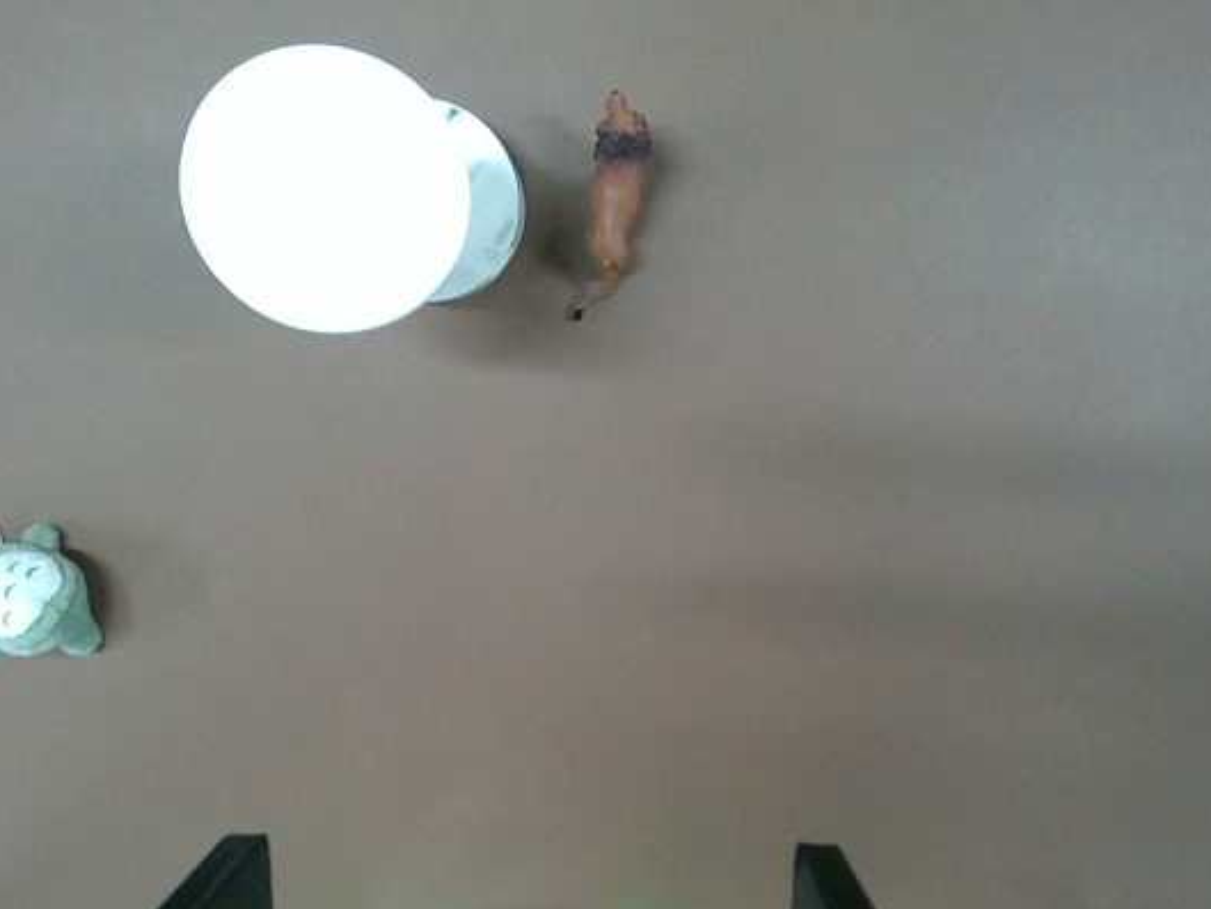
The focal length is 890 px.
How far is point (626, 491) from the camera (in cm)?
62.3
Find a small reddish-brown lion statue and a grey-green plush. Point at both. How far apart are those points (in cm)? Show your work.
Small reddish-brown lion statue: pixel (619, 193), depth ≈ 51.5 cm
Grey-green plush: pixel (14, 596), depth ≈ 58.8 cm
Difference in the image plane ≈ 46.6 cm
Depth difference = 58.8 - 51.5 = 7.3 cm
Straight-line distance = √(difference in the image plane² + depth difference²) = √(46.6² + 7.3²) = 47.2 cm
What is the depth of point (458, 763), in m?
0.686
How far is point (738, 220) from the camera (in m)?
0.572
